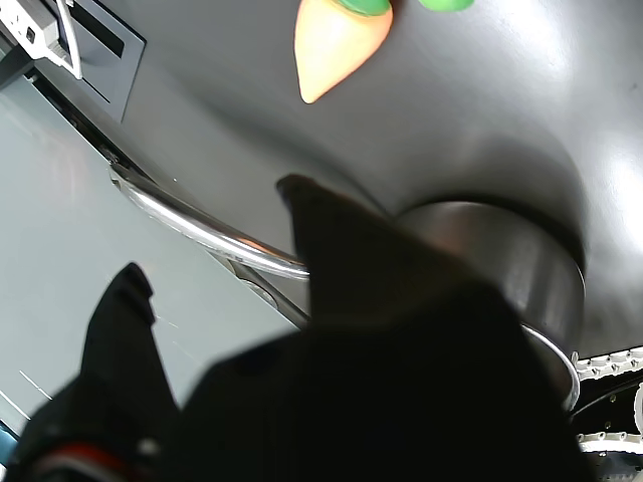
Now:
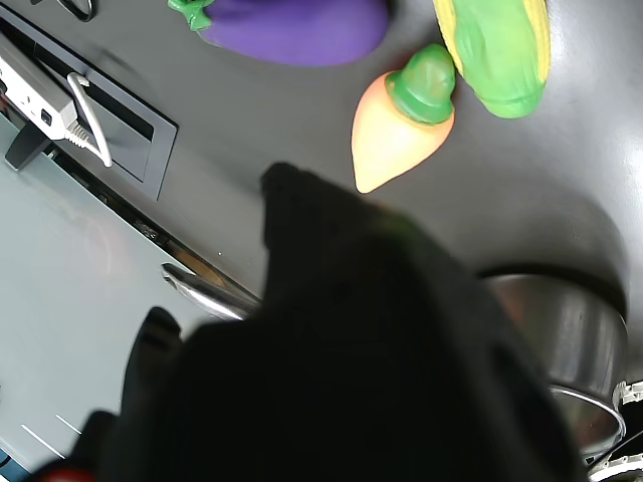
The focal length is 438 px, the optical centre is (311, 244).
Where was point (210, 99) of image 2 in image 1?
[177, 13]
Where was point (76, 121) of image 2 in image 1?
[57, 40]
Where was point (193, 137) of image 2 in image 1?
[159, 52]
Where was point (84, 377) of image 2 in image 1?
[31, 294]
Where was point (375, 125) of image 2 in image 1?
[314, 17]
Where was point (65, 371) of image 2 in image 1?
[13, 286]
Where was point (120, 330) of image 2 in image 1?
[71, 251]
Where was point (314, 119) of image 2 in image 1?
[268, 30]
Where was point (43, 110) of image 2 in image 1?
[29, 28]
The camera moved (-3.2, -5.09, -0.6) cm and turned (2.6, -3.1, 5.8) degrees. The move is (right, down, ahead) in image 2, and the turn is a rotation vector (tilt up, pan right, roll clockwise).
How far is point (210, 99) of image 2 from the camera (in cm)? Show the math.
Match in image 1: (177, 13)
Lens distortion: too large to triangulate
Depth by eye ≈ 32.0 cm
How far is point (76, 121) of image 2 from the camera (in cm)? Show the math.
Match in image 1: (57, 40)
Lens distortion: too large to triangulate
Depth by eye ≈ 41.3 cm
